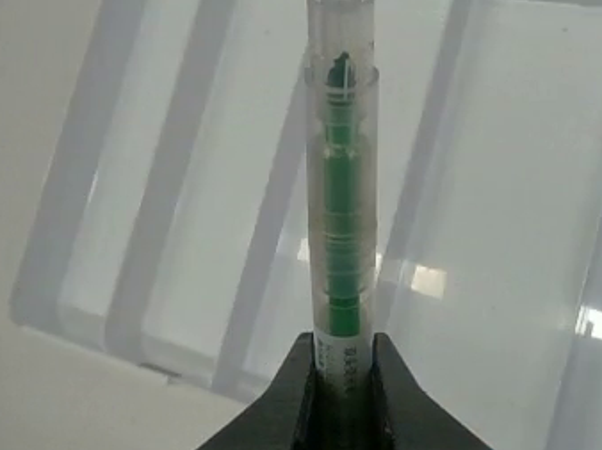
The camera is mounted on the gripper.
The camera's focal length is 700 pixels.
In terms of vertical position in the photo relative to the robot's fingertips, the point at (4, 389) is further down.
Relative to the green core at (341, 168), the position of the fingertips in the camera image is lower.
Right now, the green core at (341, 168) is 63 mm from the gripper tips.
